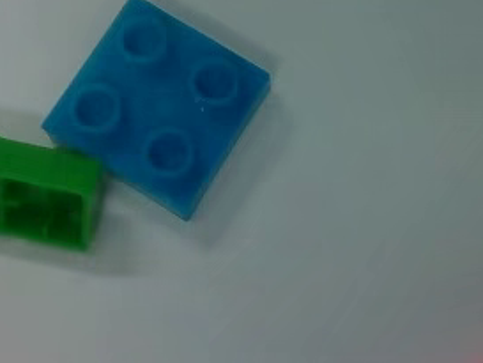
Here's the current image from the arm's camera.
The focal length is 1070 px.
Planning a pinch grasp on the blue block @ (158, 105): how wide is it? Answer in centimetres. 3.1 centimetres
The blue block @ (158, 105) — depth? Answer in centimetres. 19.6 centimetres
